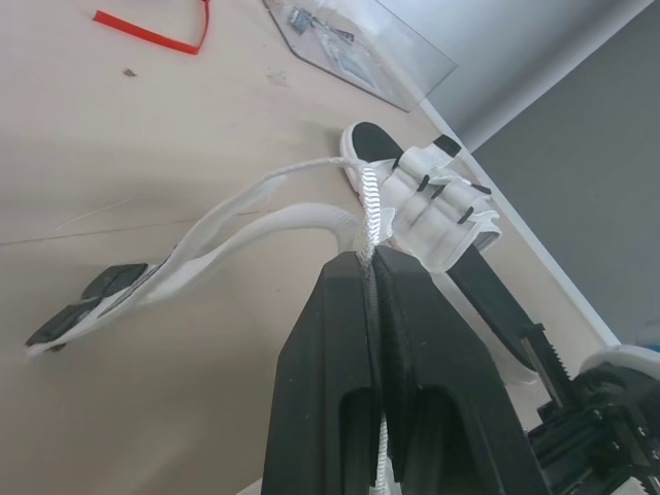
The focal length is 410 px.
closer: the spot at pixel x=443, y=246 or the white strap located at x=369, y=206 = the white strap located at x=369, y=206
